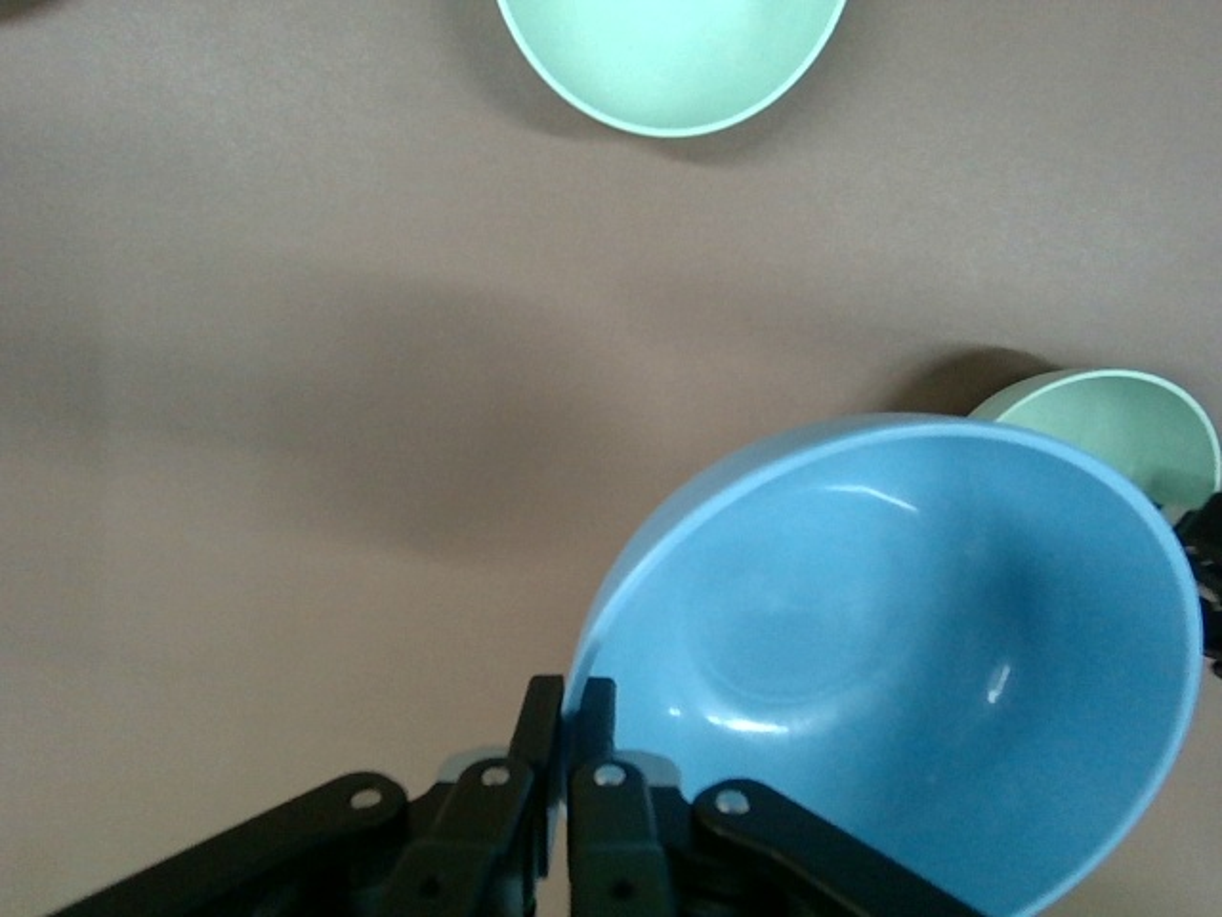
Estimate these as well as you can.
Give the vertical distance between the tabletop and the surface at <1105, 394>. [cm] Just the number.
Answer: 2.2
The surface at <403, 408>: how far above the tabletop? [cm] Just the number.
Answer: 0.0
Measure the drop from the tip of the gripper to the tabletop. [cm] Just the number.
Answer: 23.0
